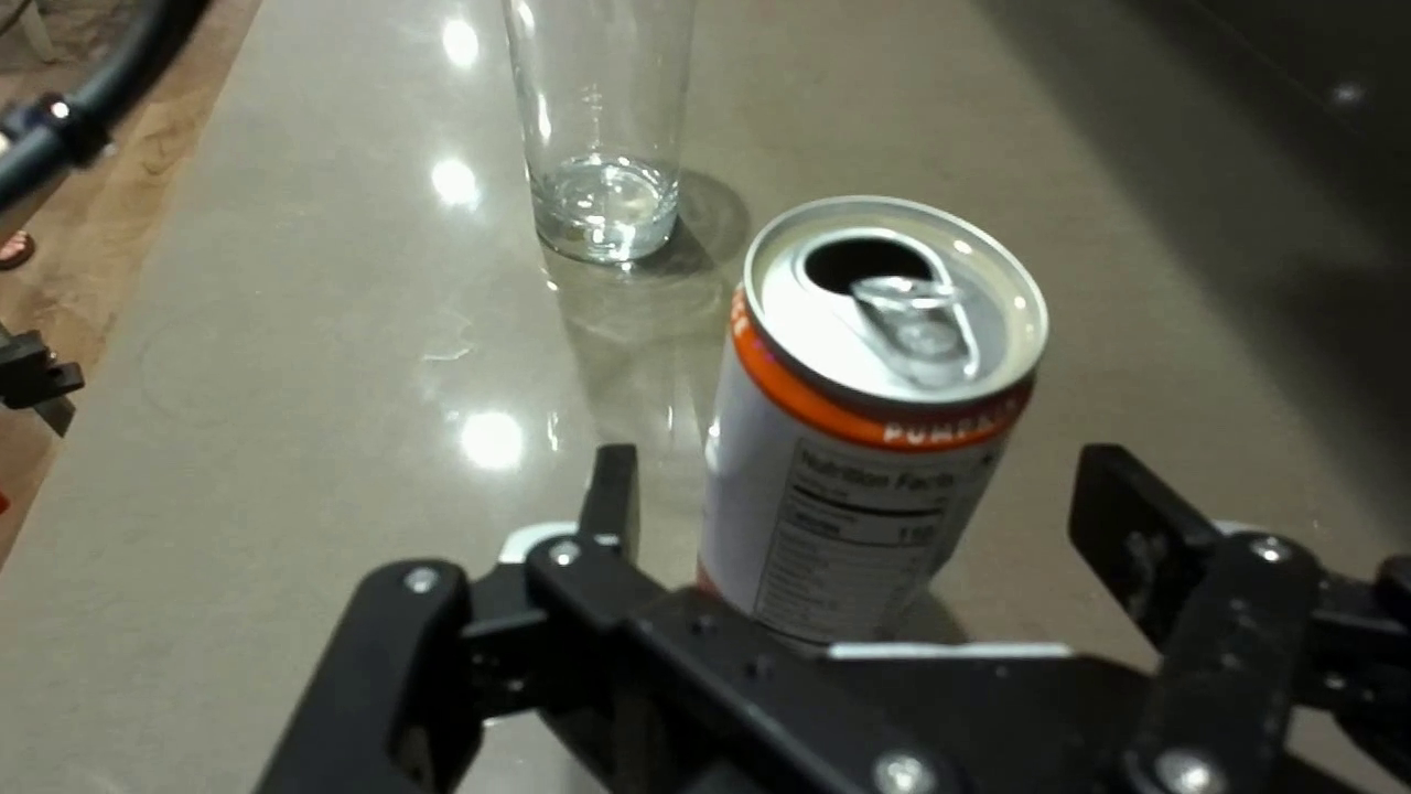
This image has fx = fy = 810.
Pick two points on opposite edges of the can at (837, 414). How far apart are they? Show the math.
Physical size ≈ 5.5 cm
Edges: (720, 375), (996, 467)
Size in pixels = √((996 − 720)² + (467 − 375)²) = 291 px
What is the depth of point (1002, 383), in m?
0.14
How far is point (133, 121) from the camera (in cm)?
190.4
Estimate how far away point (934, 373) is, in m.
0.14
